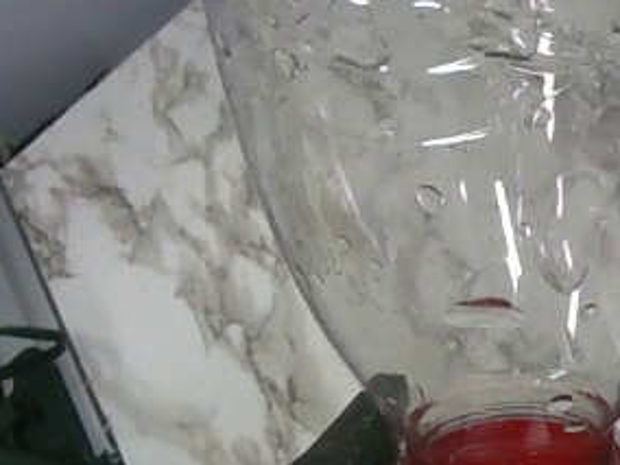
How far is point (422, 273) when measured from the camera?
0.103 metres

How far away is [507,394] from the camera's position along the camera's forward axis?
10.8 cm

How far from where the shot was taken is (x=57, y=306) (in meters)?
0.616

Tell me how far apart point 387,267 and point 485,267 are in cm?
1.1

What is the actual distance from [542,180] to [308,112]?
0.081ft

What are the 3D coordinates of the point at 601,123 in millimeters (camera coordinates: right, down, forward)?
(30, -12, 96)

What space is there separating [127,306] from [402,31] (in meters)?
0.511

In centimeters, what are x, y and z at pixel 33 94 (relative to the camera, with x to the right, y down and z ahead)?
(-18.1, -9.3, 72.4)

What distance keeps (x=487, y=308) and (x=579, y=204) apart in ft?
0.051

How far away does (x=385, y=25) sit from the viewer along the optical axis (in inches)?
3.55

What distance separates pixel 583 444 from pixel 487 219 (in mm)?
33

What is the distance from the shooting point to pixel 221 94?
0.613 meters

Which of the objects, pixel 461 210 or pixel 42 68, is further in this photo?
pixel 42 68

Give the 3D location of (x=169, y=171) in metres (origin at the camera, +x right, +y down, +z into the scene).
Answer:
(-0.079, -0.036, 0.610)

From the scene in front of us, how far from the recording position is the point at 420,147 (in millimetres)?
95

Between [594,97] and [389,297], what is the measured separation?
0.103 feet

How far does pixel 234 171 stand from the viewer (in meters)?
0.582

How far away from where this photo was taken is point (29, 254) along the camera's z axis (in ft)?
2.126

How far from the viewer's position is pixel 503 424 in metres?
0.109
